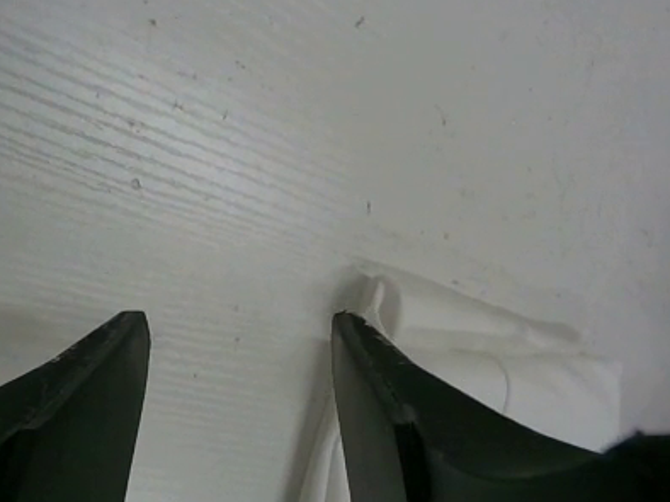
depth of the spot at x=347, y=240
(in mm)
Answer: Approx. 236 millimeters.
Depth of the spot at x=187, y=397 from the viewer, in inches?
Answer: Approx. 7.9 inches.
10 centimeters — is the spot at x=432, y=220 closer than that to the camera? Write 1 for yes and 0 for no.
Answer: 0
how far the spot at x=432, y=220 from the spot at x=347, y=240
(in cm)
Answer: Approx. 4.4 centimeters.
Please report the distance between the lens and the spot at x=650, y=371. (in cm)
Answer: Approx. 39.4 centimeters.
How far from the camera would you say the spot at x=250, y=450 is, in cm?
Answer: Approx. 21.7 centimeters.
